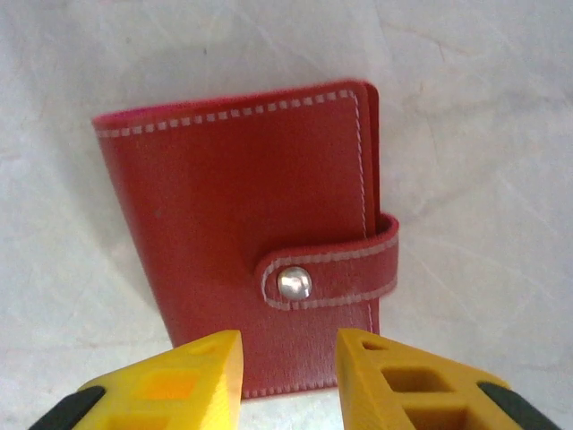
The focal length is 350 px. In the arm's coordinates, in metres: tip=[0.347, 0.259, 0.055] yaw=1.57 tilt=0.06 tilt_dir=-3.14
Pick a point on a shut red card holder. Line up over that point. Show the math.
Shut red card holder: at (241, 233)
Spot straight below the gripper: (287, 314)
Error right in the image ~ -0.012 m
Error up in the image ~ 0.026 m
Image right, in the arm's axes = (cos(yaw), sin(yaw)) = (cos(1.57), sin(1.57)) = (0.001, 1.000)
Image up, in the arm's axes = (-sin(yaw), cos(yaw)) = (-1.000, 0.001)
Move = error right * image right + error up * image up = -0.012 * (0.001, 1.000) + 0.026 * (-1.000, 0.001) = (-0.026, -0.012) m
Target = tip + move = (0.347, 0.259) + (-0.026, -0.012) = (0.321, 0.247) m
Length of the move = sqrt((-0.026)**2 + (-0.012)**2) = 0.029 m
Lined up before the move (within 0.02 m)? 0.029 >= 0.02, so no
